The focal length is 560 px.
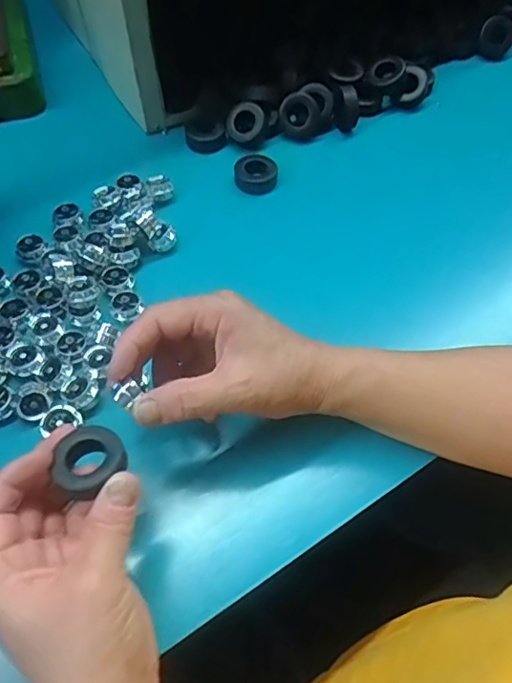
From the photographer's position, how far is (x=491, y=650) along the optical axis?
23.7 cm

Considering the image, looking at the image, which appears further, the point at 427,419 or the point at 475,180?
the point at 475,180

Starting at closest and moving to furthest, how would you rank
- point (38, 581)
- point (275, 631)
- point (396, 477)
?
1. point (38, 581)
2. point (396, 477)
3. point (275, 631)

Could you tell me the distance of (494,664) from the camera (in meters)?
0.228

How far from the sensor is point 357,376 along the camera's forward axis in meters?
0.321

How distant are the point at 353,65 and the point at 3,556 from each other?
1.867ft

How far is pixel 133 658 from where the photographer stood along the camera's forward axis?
0.243m

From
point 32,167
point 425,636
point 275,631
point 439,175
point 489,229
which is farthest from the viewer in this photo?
point 489,229

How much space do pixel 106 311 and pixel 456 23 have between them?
0.579 meters

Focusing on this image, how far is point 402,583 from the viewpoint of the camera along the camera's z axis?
505 millimetres

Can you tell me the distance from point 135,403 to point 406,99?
453 mm

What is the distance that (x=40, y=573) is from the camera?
10.10 inches

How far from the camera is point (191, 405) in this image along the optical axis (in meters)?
0.299

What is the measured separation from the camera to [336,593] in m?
0.519

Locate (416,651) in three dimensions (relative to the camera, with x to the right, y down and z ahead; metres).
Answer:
(0.089, 0.171, 0.302)

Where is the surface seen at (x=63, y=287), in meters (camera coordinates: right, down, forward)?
(-0.143, -0.040, 0.421)

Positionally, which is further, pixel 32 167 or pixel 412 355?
pixel 32 167

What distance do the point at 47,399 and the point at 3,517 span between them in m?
0.106

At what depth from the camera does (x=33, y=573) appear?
25.5 cm

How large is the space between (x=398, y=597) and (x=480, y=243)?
2.601 feet

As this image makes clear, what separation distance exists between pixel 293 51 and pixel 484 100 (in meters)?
0.290

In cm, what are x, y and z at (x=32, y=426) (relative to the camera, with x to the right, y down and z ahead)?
(-14.5, 5.5, 36.5)

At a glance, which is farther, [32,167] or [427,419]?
[32,167]
